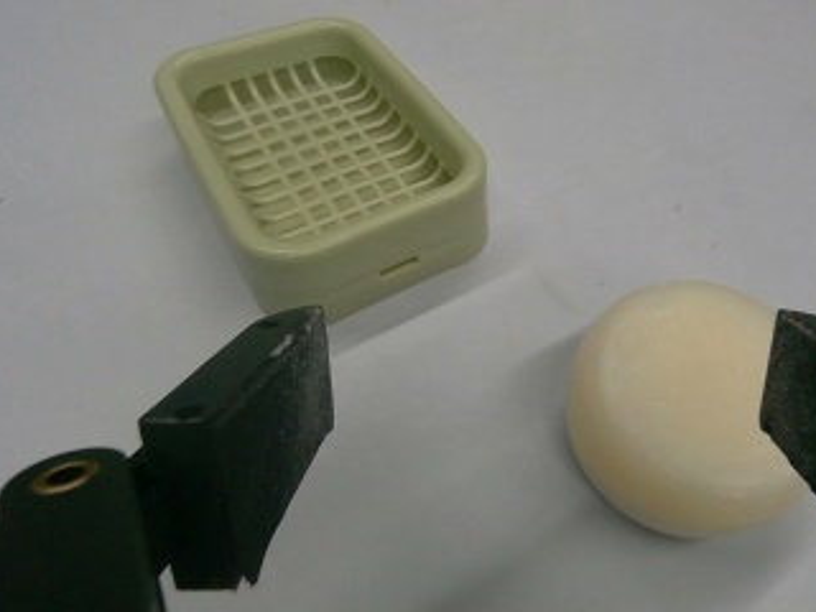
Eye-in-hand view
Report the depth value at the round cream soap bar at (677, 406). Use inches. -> The round cream soap bar at (677, 406) sits 5.3 in from the camera.
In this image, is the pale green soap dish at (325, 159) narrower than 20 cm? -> yes
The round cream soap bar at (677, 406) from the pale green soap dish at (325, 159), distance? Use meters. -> Measured point to point, the round cream soap bar at (677, 406) and the pale green soap dish at (325, 159) are 0.147 m apart.
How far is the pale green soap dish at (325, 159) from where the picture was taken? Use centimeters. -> From where the picture was taken, the pale green soap dish at (325, 159) is about 20.1 cm away.
